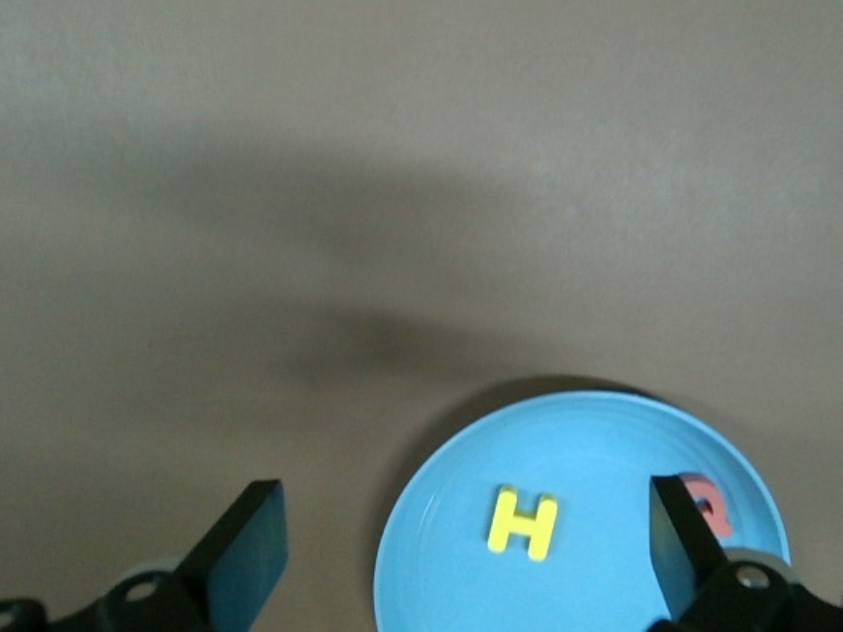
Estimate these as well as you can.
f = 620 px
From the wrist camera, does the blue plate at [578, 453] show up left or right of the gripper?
right
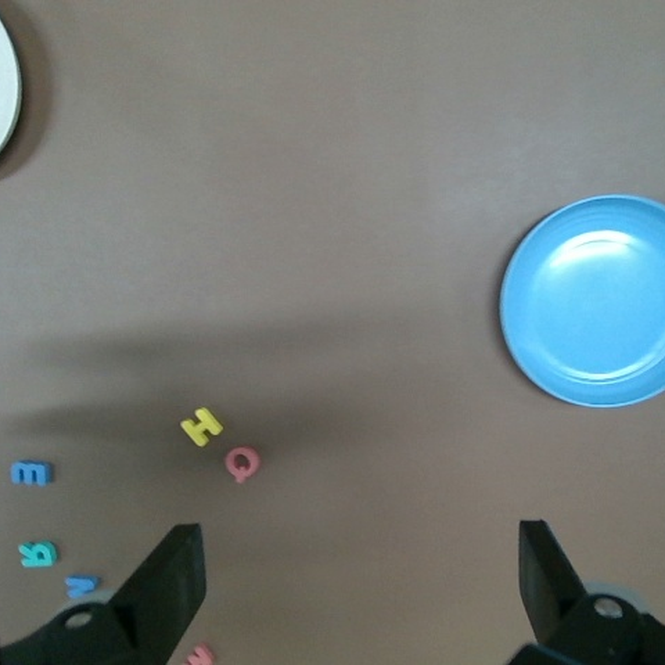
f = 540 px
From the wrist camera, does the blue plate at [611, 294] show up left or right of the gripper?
right
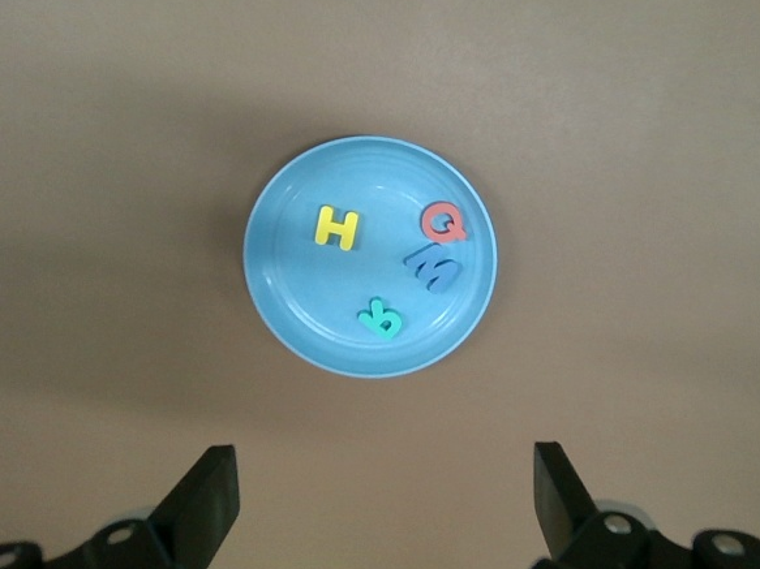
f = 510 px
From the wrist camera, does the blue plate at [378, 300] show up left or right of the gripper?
left
